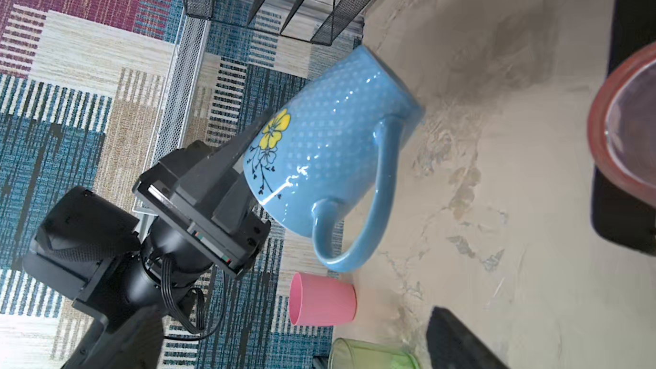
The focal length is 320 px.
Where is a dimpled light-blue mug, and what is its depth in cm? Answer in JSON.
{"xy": [325, 148], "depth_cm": 15.4}
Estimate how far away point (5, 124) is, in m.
0.604
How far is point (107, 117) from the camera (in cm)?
65.4
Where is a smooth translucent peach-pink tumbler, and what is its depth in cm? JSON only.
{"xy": [322, 297], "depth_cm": 54.0}
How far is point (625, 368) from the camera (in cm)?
20.8
